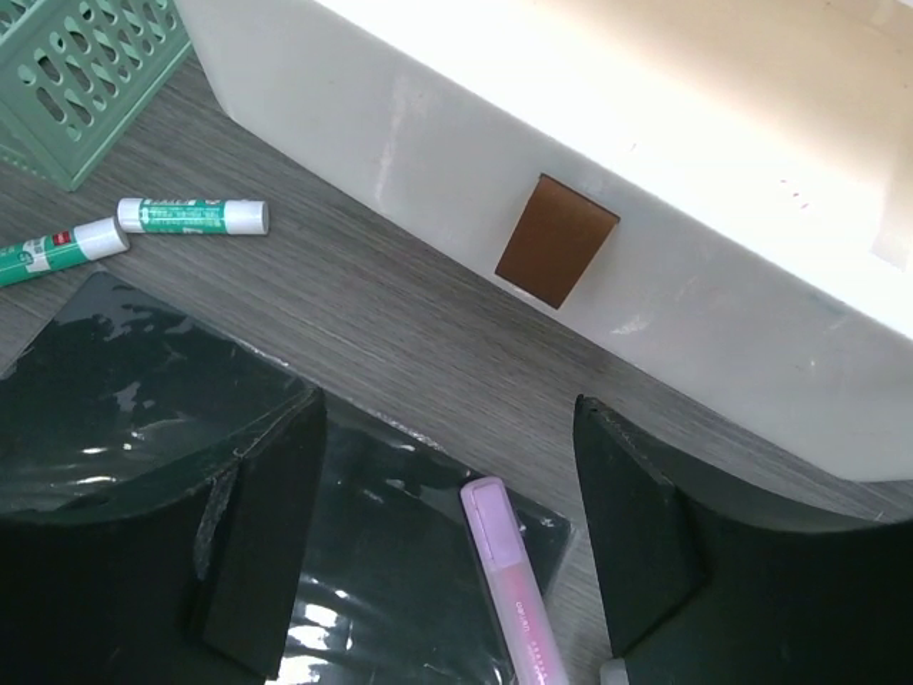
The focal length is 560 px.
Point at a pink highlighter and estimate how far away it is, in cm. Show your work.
Pixel: (537, 664)
Edges: (491, 592), (534, 578)
Size in pixels = √((534 − 491)² + (592 − 578)²) = 45 px
True size ≈ 2.2 cm
Distance from the camera = focal length × true size ÷ size in pixels = 560 × 2.2 ÷ 45 = 27.4 cm
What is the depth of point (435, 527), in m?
0.296
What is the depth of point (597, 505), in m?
0.125
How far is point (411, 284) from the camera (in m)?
0.342
